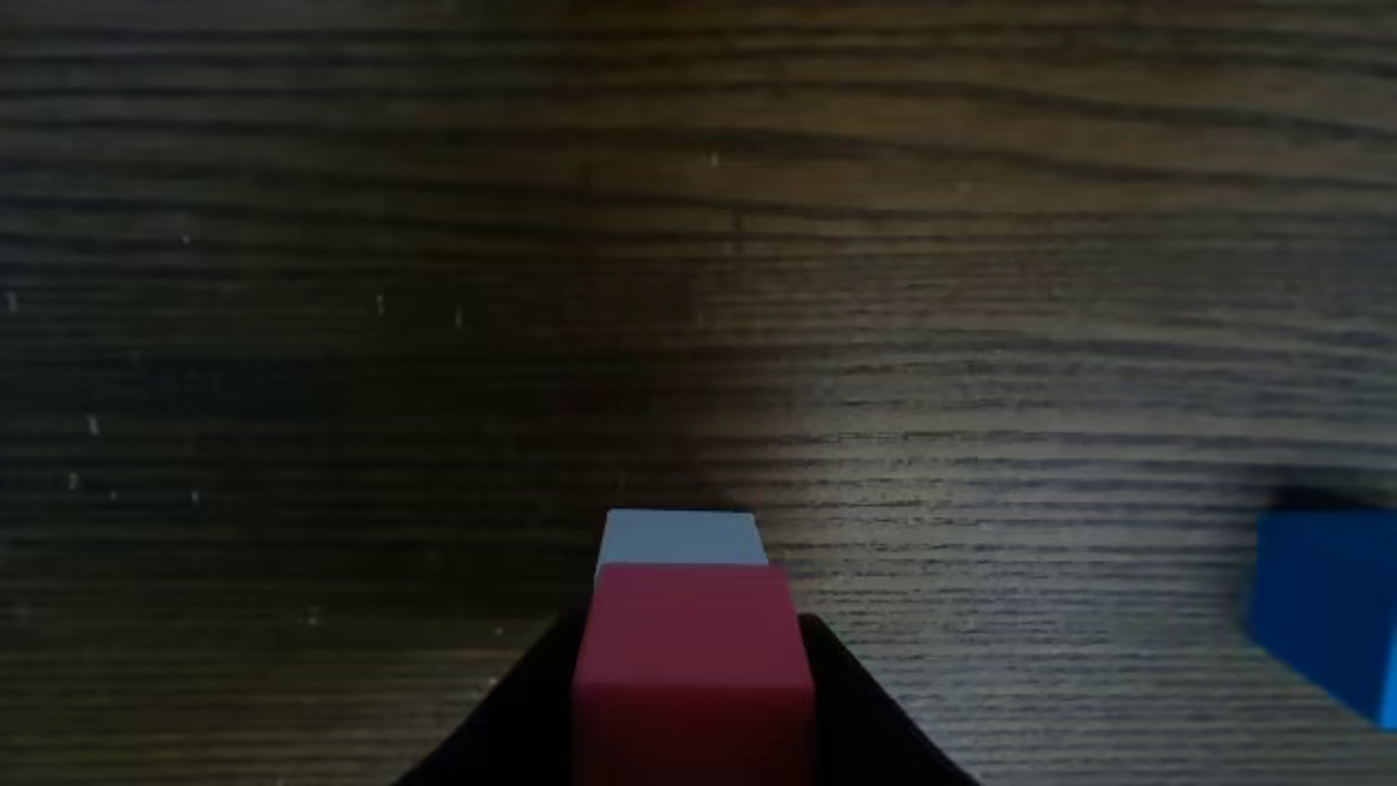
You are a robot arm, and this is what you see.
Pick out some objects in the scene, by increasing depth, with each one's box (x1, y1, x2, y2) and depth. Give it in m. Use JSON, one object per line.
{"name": "light blue block", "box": [596, 509, 768, 572], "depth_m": 0.114}
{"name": "blue block", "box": [1249, 511, 1397, 729], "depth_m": 0.118}

